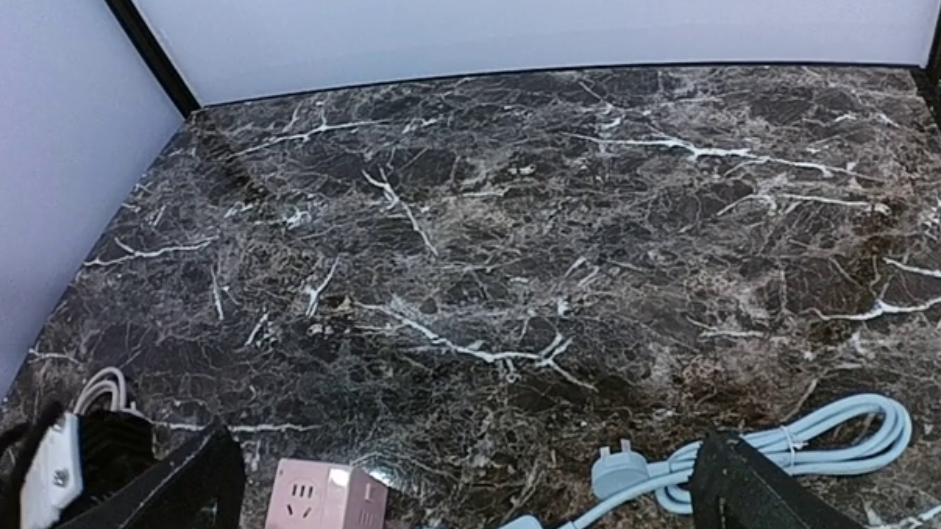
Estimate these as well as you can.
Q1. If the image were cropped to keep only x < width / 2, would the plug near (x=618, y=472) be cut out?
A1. yes

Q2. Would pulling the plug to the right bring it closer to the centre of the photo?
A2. no

